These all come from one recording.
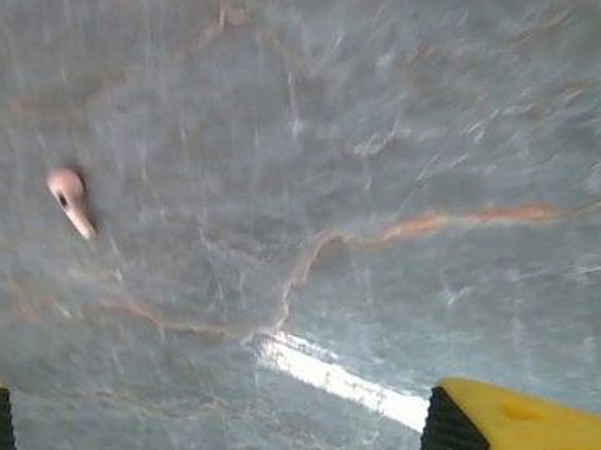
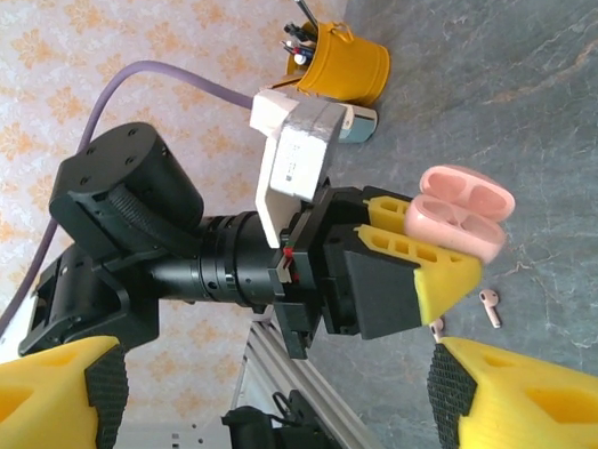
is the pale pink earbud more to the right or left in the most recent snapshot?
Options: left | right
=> right
